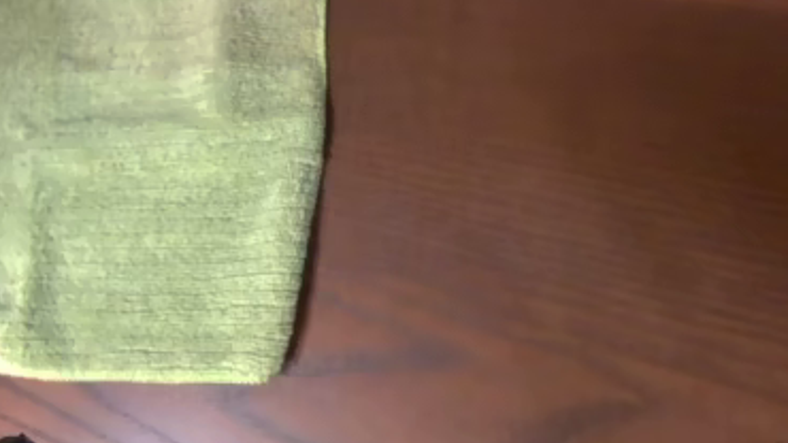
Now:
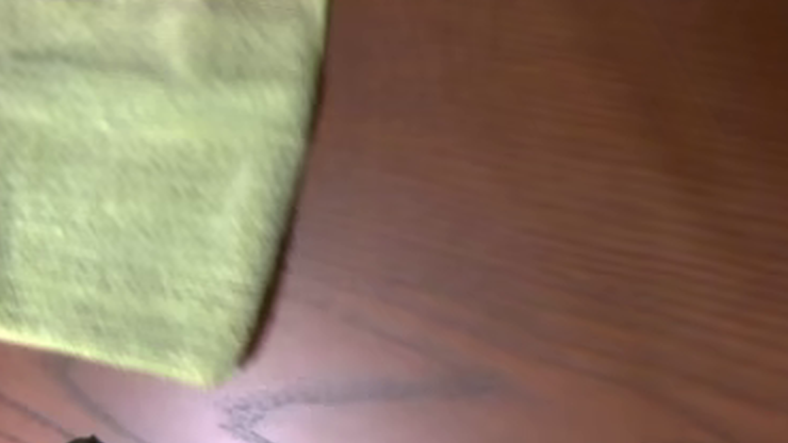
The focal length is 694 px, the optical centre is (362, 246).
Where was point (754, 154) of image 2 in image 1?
[659, 163]
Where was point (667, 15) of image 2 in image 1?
[588, 56]
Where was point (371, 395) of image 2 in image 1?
[344, 366]
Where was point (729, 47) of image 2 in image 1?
[636, 81]
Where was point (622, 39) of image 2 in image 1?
[554, 73]
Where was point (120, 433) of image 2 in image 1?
[111, 408]
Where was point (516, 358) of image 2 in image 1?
[470, 332]
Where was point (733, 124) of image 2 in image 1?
[641, 140]
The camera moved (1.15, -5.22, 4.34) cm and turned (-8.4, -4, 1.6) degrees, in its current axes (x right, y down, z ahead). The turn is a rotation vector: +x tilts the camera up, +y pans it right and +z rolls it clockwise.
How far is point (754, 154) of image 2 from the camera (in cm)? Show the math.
In image 1: (659, 163)
Lens distortion: small
With the camera's turn undone = (659, 163) rotated by (8.4, 4, -1.6) degrees = (724, 43)
Shift in y = 43 - 154 = -111 px
Pixels from centre = 43 - 246 = -203 px
Depth = (focal length · move down - pixels from centre · move ahead) / shift = (694 · (-5.22) - (-203) · 4.34) / (-111) = (-3622.68 - (-881.02)) / (-111) = -2741.66 / (-111) = 24.7 cm
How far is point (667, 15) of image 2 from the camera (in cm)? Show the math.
In image 1: (588, 56)
Lens distortion: small
With the camera's turn undone = (588, 56) rotated by (8.4, 4, -1.6) degrees = (650, -73)
Shift in y = -73 - 15 = -88 px
Pixels from centre = -73 - 246 = -319 px
Depth = (focal length · move down - pixels from centre · move ahead) / shift = (694 · (-5.22) - (-319) · 4.34) / (-88) = (-3622.68 - (-1384.46)) / (-88) = -2238.22 / (-88) = 25.4 cm
